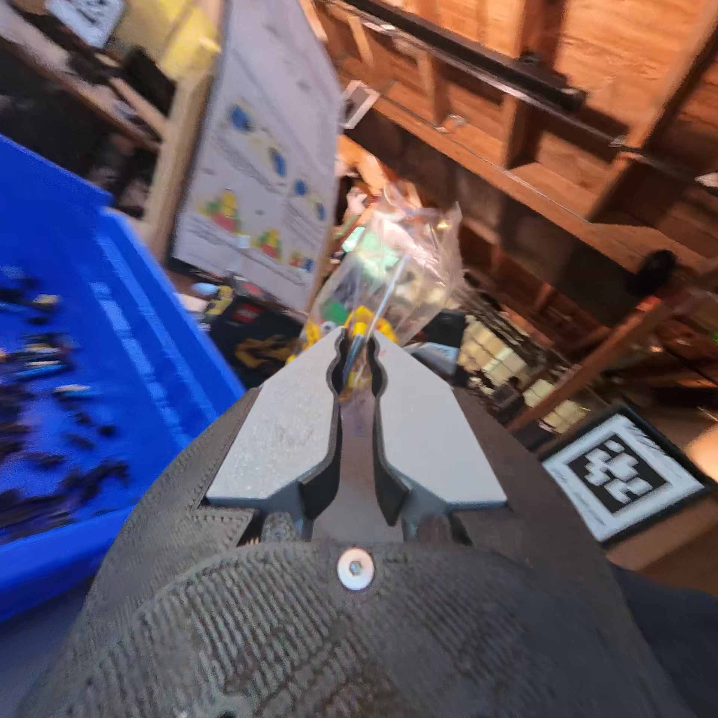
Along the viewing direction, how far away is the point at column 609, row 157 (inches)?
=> Approximately 121.1 in
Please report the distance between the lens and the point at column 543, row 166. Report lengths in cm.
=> Approximately 381.4 cm
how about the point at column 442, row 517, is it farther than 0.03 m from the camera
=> Yes
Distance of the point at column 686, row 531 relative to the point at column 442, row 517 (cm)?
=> Approximately 674.0 cm
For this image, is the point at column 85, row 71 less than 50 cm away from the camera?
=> No
